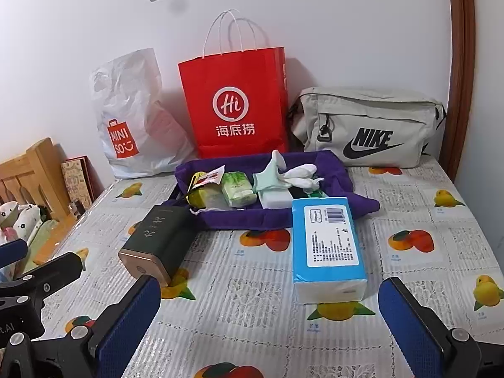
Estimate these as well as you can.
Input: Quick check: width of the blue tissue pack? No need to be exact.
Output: Roughly 9 centimetres.
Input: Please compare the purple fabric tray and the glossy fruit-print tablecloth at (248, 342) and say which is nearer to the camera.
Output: The glossy fruit-print tablecloth.
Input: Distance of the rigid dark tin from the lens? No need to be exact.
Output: Roughly 35 centimetres.
